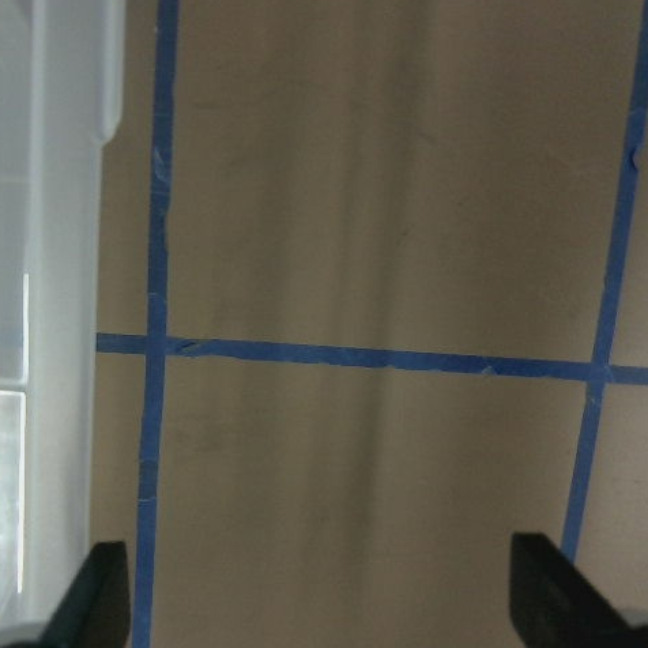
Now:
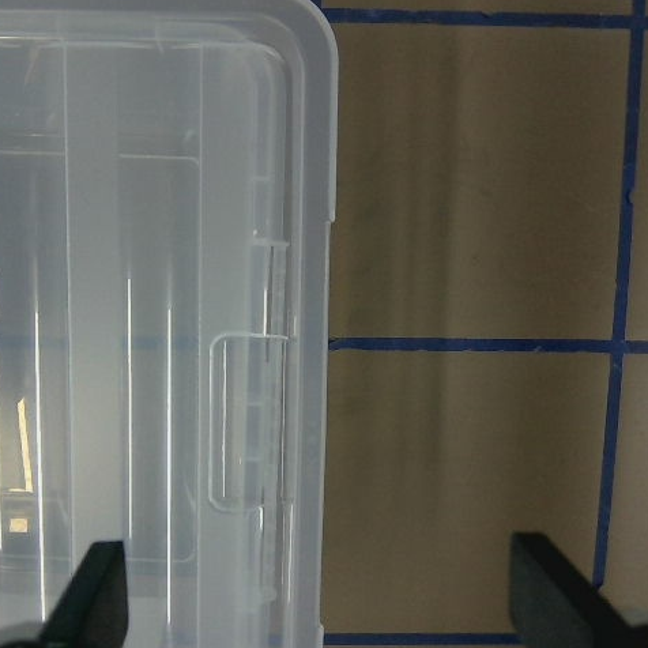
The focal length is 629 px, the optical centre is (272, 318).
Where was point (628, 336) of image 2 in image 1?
[613, 360]
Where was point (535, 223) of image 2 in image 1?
[497, 189]
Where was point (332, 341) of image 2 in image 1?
[191, 343]
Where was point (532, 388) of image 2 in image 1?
[476, 425]
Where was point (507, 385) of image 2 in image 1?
[440, 420]
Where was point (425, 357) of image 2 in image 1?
[326, 373]
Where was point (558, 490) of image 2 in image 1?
[501, 566]
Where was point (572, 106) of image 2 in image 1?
[564, 17]
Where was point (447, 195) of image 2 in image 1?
[371, 136]
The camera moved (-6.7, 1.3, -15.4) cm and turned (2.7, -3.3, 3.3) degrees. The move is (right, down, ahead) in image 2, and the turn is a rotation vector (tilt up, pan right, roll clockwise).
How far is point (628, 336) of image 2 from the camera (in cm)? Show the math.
Match in image 1: (613, 360)
Lens distortion: small
Without the rotation = (613, 360) rotated by (-2.7, 3.3, -3.3) degrees = (666, 370)
Parallax in x = 666 - 628 = 38 px
Pixels from centre = 666 - 272 = 394 px
Depth = (focal length · move right - pixels from centre · move ahead) / parallax = (629 · (-6.7) - 394 · (-15.4)) / 38 = (-4214.3 - (-6067.6)) / 38 = 1853.3 / 38 = 48.8 cm
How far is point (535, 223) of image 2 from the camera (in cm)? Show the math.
Match in image 1: (497, 189)
Lens distortion: small
Without the rotation = (497, 189) rotated by (-2.7, 3.3, -3.3) degrees = (529, 203)
Parallax in y = 203 - 223 = -20 px
Pixels from centre = 203 - 318 = -115 px
Depth = (focal length · move down - pixels from centre · move ahead) / parallax = (629 · 1.3 - (-115) · (-15.4)) / (-20) = (817.7 - 1771) / (-20) = -953.3 / (-20) = 47.7 cm
